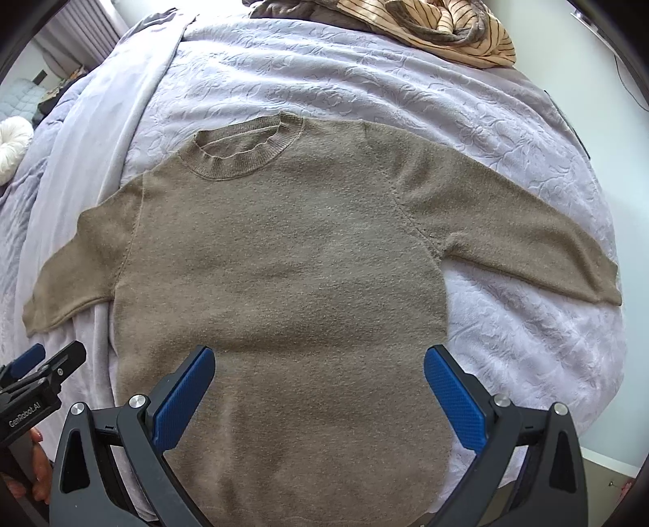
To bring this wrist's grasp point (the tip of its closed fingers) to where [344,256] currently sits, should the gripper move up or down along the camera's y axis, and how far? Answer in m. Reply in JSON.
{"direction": "up", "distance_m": 0.055}

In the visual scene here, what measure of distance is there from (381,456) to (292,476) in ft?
0.294

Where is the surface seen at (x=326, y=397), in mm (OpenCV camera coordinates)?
(7, 108, 206)

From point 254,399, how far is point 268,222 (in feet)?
0.581

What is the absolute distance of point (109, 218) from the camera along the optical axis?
264 millimetres

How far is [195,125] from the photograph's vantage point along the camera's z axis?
0.924 feet

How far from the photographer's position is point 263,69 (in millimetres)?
289

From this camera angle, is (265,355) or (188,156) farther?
(188,156)

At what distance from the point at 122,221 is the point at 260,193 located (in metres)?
0.221

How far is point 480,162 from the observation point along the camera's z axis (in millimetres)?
235

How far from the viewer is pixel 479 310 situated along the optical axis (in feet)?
0.693

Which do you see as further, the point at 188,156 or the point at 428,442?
the point at 188,156

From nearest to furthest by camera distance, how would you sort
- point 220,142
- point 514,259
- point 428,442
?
point 428,442, point 514,259, point 220,142

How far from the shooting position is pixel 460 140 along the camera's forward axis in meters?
0.246

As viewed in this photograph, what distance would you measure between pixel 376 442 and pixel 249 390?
0.129m

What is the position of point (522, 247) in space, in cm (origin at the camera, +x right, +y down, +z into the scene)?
(23.7, -3.4, 21.8)

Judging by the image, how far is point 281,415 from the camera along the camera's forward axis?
0.673 feet

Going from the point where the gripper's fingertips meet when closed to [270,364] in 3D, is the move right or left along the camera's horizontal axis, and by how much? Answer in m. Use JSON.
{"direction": "left", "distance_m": 0.045}

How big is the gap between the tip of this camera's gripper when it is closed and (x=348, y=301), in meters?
0.099

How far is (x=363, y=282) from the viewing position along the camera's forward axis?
0.228 meters

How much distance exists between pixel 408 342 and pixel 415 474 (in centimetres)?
13.8

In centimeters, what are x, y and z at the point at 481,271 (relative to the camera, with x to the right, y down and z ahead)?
(17.1, -0.5, 22.1)

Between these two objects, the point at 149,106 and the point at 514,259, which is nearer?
the point at 514,259

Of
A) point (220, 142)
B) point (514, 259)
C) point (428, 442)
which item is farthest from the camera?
point (220, 142)

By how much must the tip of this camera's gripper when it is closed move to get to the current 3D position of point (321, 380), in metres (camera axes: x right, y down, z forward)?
(0.002, 0.056, 0.081)

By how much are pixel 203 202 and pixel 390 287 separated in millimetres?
230

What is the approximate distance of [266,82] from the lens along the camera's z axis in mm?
276
